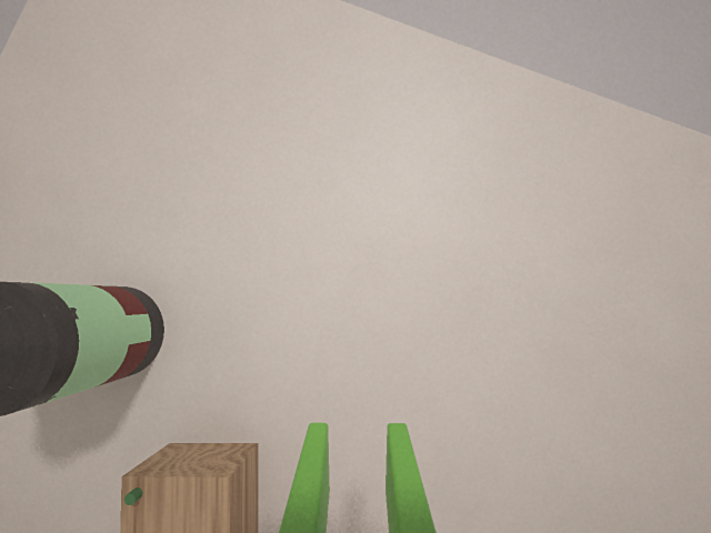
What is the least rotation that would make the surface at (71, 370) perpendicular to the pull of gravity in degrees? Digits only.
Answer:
89
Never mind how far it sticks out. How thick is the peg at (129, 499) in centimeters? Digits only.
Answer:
0.6
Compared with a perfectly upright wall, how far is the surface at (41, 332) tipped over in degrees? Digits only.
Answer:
34
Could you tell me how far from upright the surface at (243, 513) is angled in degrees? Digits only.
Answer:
0
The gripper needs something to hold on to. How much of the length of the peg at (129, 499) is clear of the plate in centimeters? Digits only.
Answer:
0.6
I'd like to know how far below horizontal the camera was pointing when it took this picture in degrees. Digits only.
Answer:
84
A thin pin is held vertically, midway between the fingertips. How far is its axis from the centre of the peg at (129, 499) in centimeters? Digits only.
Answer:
13.2
